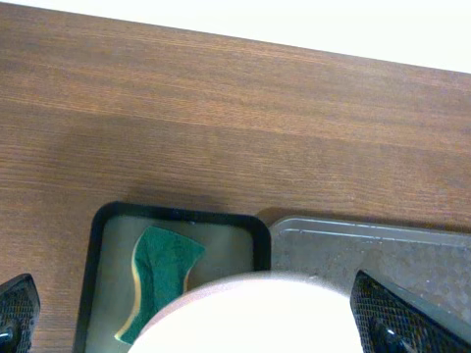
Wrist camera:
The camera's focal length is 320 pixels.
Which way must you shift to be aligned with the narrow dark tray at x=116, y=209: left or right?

Left, as far as I can tell.

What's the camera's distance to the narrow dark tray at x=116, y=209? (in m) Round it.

Depth: 0.35m.

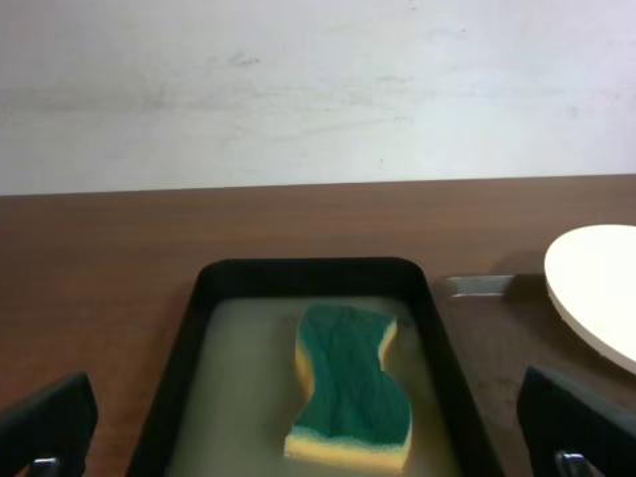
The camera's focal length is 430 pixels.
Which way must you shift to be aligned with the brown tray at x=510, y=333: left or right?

Right, as far as I can tell.

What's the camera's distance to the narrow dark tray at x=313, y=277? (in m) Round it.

Depth: 0.38m.

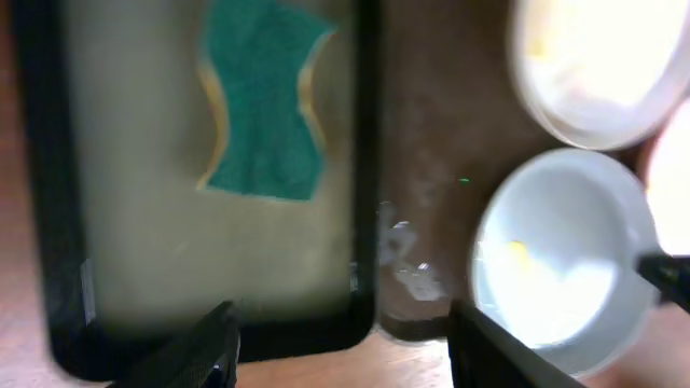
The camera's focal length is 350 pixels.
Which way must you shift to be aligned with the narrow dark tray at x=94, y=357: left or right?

Left, as far as I can tell.

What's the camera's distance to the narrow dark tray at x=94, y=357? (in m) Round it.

Depth: 0.21m.

